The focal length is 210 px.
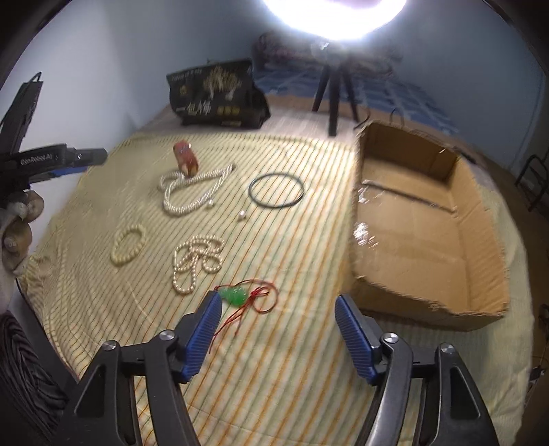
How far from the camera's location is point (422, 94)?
773 millimetres

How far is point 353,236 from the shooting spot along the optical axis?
0.144 metres

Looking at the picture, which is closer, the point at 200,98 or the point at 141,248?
the point at 141,248

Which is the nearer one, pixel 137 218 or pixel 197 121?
pixel 137 218

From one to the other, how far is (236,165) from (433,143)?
315mm

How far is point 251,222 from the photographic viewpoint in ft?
0.780

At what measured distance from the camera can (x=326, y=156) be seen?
304mm

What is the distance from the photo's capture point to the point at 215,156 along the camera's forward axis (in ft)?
1.077

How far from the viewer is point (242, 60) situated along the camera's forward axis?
0.905 feet

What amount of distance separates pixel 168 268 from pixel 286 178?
18.9cm

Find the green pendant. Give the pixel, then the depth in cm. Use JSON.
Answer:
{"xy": [235, 296], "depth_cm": 18.9}

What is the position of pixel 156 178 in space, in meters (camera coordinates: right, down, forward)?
(-0.203, -0.103, 0.310)

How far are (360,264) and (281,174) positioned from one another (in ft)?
0.543

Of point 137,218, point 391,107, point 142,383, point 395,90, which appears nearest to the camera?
point 142,383

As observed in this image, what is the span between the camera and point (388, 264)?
0.189 metres

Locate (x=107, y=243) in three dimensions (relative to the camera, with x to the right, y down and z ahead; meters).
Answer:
(-0.247, 0.006, 0.238)

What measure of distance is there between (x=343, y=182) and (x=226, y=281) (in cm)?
19.6

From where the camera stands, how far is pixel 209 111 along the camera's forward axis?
38.1cm
